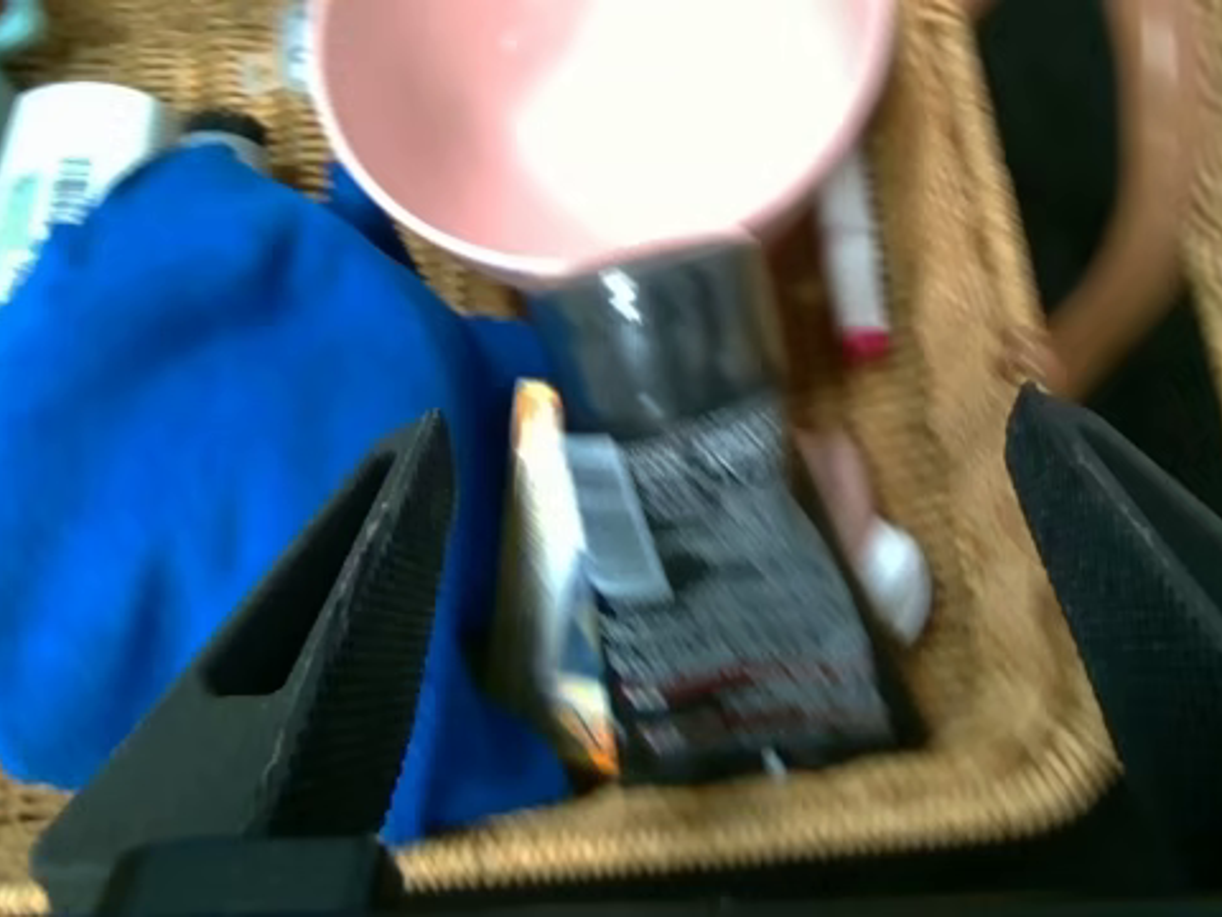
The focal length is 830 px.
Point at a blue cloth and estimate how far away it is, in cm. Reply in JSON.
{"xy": [212, 347], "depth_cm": 17.7}
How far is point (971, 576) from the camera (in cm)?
22.8
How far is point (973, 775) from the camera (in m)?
0.180
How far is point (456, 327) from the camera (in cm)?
20.3
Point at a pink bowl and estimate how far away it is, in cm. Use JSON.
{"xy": [568, 131], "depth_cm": 26.6}
